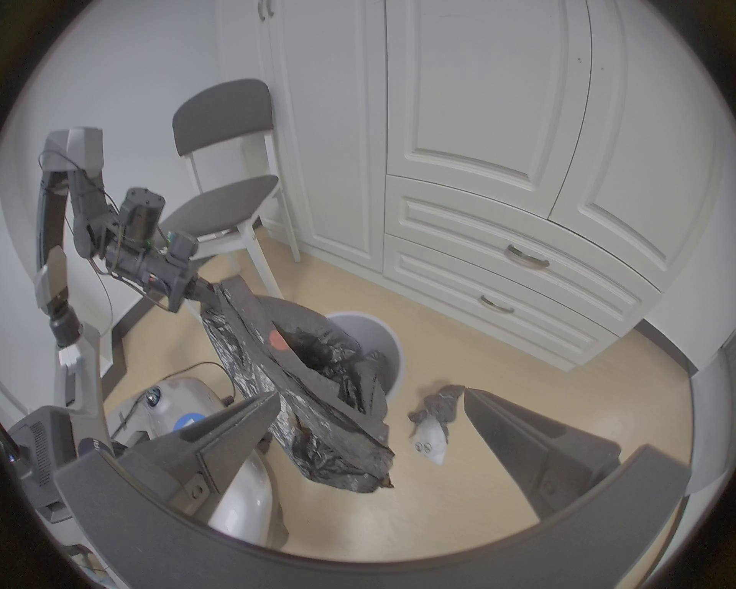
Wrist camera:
closer one (the surface at <351, 236>, the surface at <265, 264>) ... surface at <265, 264>
spatial distance the surface at <194, 335> to the surface at <485, 126> (centimeters) ... 115
lens-to-surface at <194, 335> distance (centimeters) ... 66
additional distance the surface at <497, 299> beyond the surface at <485, 126> (centimeters) ... 25
the surface at <401, 287> distance to camera (centimeters) ... 75
Euclidean the surface at <351, 236>–the surface at <265, 264> (centimeters) ... 33
the surface at <497, 299> ↔ the surface at <519, 390> distance (centimeters) ... 31
the surface at <519, 390> distance from viewpoint (centimeters) ... 51
